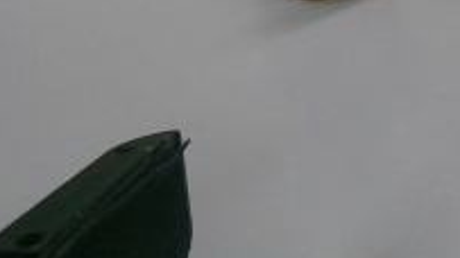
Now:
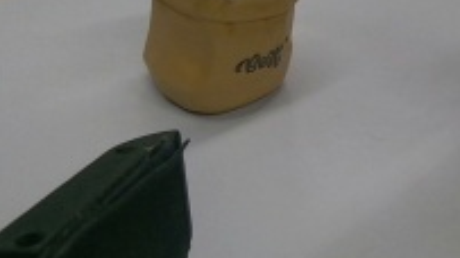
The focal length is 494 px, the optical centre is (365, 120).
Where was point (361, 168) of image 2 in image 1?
out of view
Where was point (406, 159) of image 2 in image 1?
out of view
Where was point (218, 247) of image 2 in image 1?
[349, 100]
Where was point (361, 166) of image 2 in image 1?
out of view
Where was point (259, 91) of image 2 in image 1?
out of view
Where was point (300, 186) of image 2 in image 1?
[413, 55]
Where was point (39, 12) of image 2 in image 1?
out of view
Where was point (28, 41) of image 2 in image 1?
out of view
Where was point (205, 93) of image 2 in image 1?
out of view
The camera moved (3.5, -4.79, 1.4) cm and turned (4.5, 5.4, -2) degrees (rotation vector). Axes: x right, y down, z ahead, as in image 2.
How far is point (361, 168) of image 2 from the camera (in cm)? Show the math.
Same point in image 1: out of view, so can't triangulate
Depth by eye ≈ 27.5 cm
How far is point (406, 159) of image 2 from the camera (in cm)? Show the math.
Same point in image 1: out of view, so can't triangulate
Depth by eye ≈ 29.0 cm
